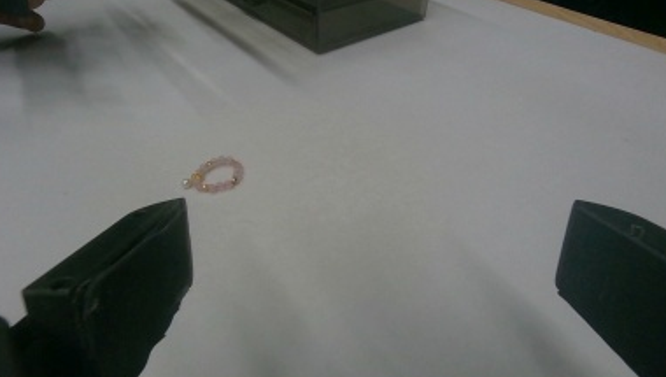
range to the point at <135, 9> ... 41 centimeters
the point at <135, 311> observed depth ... 7 centimeters
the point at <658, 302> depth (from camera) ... 7 centimeters
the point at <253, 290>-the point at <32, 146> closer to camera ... the point at <253, 290>
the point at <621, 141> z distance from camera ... 23 centimeters
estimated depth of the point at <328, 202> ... 20 centimeters
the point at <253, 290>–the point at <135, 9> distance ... 38 centimeters
